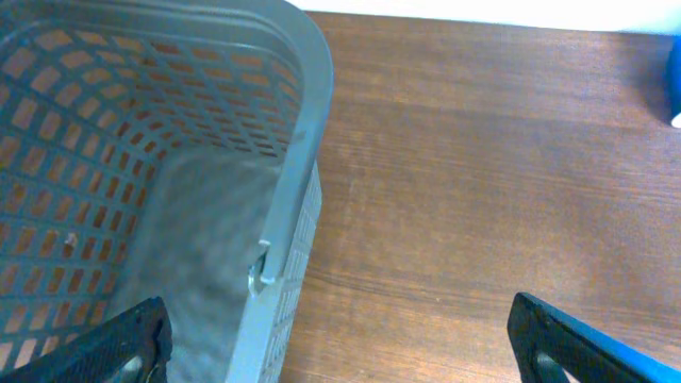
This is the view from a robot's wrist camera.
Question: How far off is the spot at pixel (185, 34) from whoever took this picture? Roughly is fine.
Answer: 10 in

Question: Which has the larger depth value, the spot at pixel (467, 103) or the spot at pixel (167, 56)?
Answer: the spot at pixel (467, 103)

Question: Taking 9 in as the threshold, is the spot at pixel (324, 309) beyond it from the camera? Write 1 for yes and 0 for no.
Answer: 1

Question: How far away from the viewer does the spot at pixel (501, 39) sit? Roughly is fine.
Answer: 20 in

